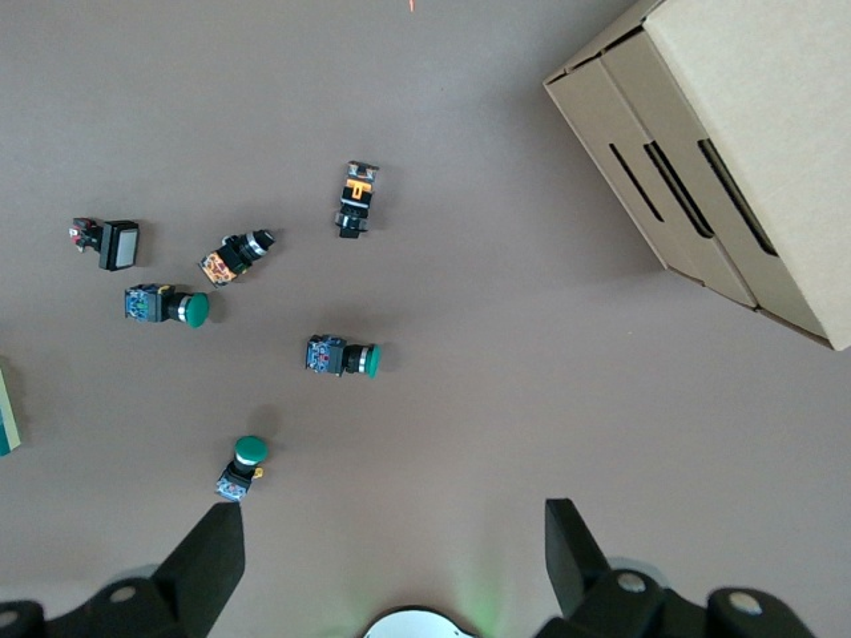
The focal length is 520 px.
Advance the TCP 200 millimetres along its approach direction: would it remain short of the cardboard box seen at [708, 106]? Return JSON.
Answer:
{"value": false}
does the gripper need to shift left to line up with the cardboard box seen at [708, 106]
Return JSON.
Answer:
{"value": false}
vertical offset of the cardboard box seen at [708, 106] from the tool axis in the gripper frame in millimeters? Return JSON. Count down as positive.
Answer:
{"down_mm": -164}
